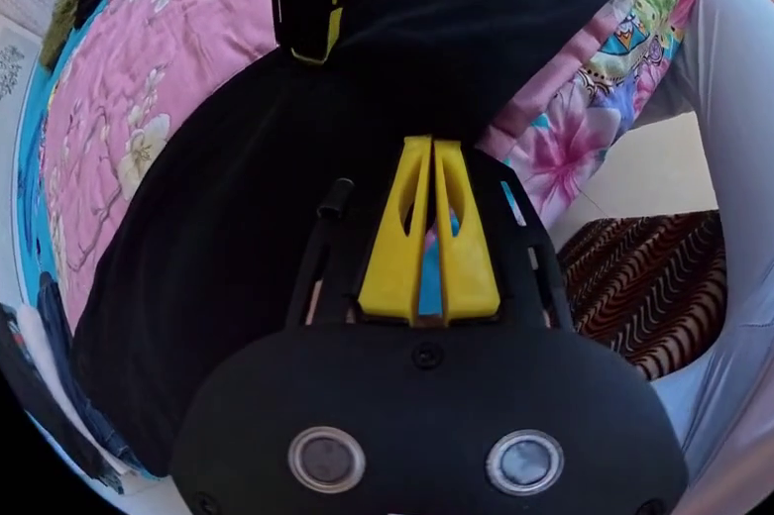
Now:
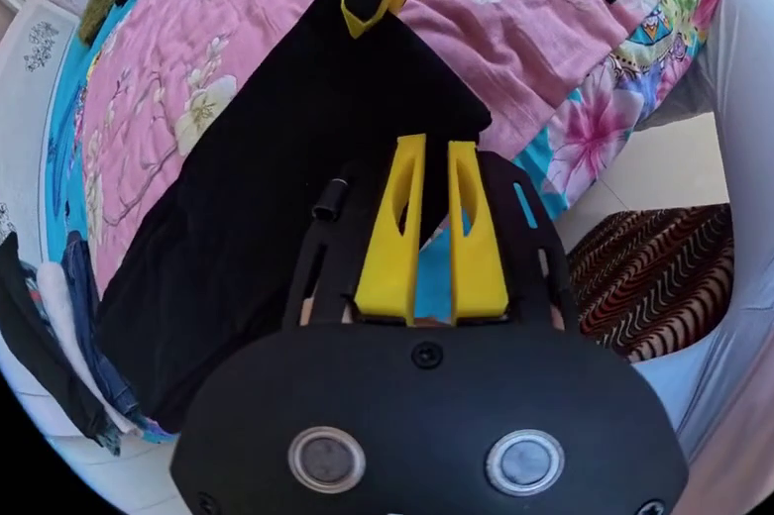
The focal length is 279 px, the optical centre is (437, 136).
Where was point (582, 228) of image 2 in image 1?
[562, 237]
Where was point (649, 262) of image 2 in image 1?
[636, 276]
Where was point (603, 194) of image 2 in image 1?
[581, 205]
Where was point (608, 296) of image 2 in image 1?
[595, 313]
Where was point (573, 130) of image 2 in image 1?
[540, 159]
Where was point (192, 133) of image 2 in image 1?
[134, 176]
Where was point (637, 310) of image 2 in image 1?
[627, 329]
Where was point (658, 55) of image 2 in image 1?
[632, 64]
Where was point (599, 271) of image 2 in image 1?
[580, 286]
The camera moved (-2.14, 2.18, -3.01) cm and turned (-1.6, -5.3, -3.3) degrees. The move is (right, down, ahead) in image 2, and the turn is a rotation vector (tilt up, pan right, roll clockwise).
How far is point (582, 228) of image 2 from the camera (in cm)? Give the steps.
In image 1: (562, 237)
Lens distortion: too large to triangulate
Depth by eye ≈ 68.0 cm
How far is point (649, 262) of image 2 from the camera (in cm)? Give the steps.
In image 1: (636, 276)
Lens distortion: too large to triangulate
Depth by eye ≈ 32.0 cm
